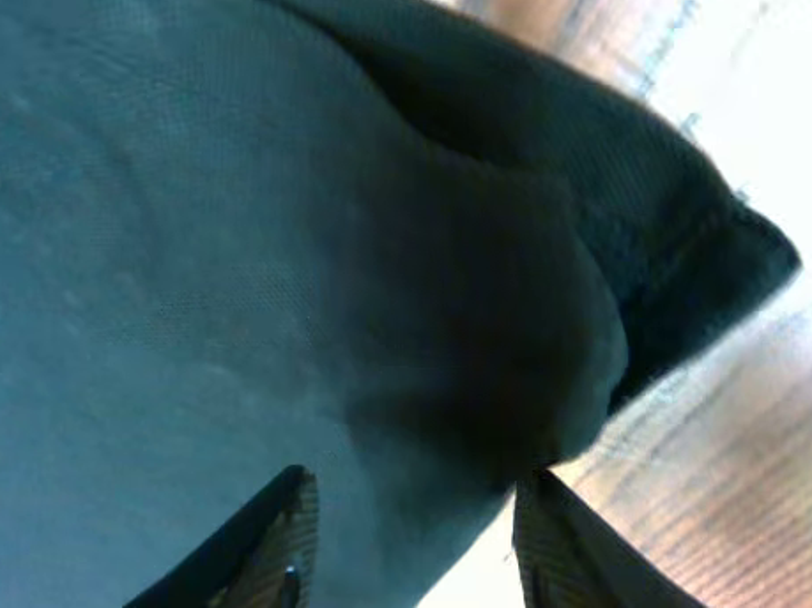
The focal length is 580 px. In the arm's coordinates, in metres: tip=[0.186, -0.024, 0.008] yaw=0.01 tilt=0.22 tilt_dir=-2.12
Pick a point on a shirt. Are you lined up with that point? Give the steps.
Shirt: at (207, 237)
Where the gripper would land: (424, 421)
Offset right in the image ≈ -0.036 m
Offset up in the image ≈ 0.036 m
Image right, in the arm's axes = (cos(yaw), sin(yaw)) = (cos(0.01), sin(0.01)) = (1.000, 0.010)
Image up, in the arm's axes = (-sin(yaw), cos(yaw)) = (-0.010, 1.000)
Move = offset right × image right + offset up × image up = -0.036 × (1.000, 0.010) + 0.036 × (-0.010, 1.000) = (-0.036, 0.036) m
New position = tip + move = (0.186, -0.024) + (-0.036, 0.036) = (0.150, 0.012) m
Length of the move = √((-0.036)² + 0.036²) = 0.051 m
Lined up (within 0.02 m)? 0.051 ≥ 0.02, so no
